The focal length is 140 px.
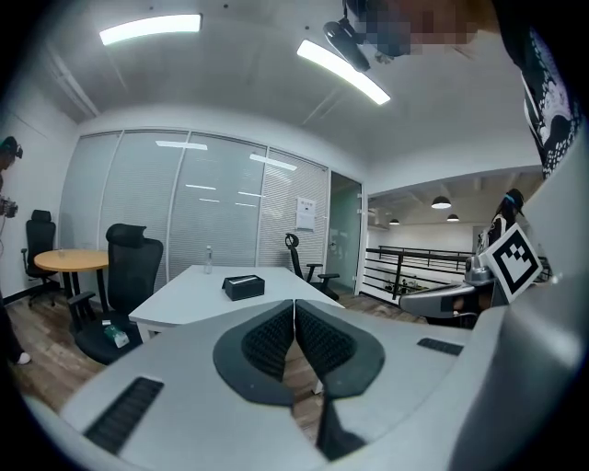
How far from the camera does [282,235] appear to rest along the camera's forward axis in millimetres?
1907

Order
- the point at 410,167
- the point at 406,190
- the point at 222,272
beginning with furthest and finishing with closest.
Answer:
the point at 406,190 > the point at 410,167 > the point at 222,272

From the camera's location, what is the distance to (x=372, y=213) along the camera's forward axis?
12.502ft

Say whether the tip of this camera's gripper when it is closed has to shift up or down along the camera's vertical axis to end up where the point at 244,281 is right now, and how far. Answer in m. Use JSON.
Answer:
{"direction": "down", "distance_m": 0.214}

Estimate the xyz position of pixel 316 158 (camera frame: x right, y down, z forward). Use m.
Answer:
(0.394, -1.276, 2.171)

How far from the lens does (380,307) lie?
1.97 metres

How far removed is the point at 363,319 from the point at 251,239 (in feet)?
5.73

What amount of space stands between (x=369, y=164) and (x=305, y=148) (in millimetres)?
1639

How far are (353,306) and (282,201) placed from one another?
204.3cm

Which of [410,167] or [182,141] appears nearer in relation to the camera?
[182,141]

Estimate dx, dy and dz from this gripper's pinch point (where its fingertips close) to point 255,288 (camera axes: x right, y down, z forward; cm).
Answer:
(-22.1, 25.8, 63.4)

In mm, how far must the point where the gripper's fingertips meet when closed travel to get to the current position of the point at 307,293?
815

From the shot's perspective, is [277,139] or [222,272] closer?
[222,272]

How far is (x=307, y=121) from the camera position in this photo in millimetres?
2077

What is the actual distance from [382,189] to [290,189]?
1871mm

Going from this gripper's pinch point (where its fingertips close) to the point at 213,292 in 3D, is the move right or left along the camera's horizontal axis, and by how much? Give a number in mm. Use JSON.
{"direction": "left", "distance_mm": 478}

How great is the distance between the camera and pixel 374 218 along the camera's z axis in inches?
150.51

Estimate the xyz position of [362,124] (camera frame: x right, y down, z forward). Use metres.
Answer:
(1.473, -2.327, 2.323)

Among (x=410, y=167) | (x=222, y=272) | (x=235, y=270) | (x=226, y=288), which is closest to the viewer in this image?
(x=226, y=288)

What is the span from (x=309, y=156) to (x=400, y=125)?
205.2 centimetres

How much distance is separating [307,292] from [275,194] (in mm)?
1408

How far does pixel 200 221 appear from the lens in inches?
57.66

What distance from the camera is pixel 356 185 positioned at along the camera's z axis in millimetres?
2699

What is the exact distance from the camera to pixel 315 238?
6.993 feet

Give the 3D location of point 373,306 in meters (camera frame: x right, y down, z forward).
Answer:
(1.371, 1.252, 2.020)

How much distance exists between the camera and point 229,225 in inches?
63.45

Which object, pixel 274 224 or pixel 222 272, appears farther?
pixel 274 224
